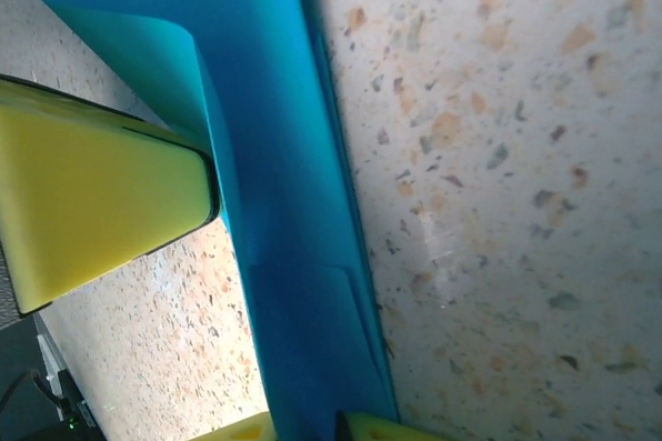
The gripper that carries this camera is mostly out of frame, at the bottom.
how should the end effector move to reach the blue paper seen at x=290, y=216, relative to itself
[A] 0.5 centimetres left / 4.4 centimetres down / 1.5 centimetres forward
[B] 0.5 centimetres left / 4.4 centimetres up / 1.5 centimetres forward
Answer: B
